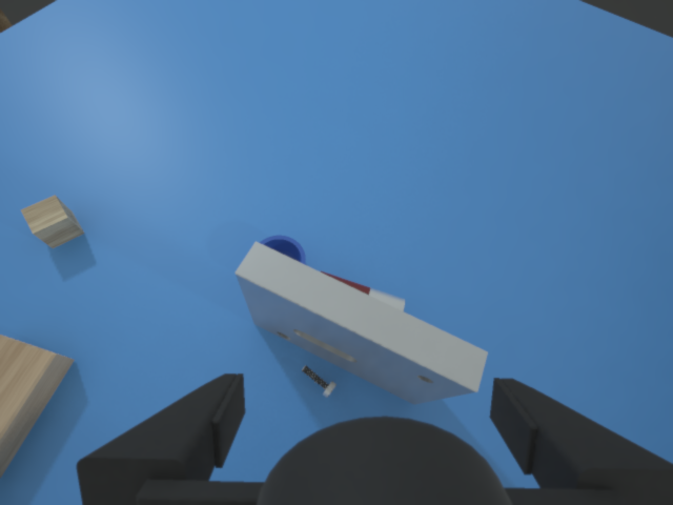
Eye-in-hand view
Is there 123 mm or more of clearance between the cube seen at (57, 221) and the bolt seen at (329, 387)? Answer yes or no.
Yes.
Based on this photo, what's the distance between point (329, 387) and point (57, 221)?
Approximately 236 mm.
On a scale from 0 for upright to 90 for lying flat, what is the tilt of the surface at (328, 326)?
Approximately 0°.
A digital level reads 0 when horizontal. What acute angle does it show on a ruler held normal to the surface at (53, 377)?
Approximately 0°.
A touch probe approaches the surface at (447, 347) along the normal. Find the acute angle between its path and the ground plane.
Approximately 90°.
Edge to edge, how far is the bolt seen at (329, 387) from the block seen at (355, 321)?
Approximately 10 mm.
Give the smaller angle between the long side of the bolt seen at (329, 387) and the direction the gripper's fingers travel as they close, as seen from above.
Approximately 36°.
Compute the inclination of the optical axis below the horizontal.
Approximately 63°.
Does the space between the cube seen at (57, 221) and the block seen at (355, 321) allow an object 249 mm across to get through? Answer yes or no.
No.
